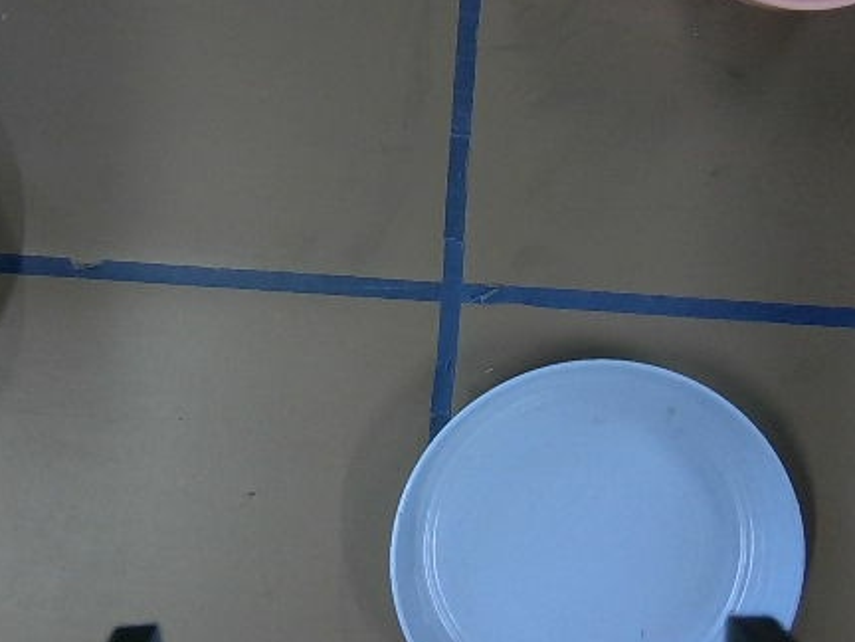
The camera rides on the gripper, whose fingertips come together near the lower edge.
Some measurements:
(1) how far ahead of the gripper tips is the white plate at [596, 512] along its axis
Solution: Approx. 30 centimeters.
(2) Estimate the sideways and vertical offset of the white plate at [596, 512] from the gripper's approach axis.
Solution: Right: 10 centimeters, down: 8 centimeters.
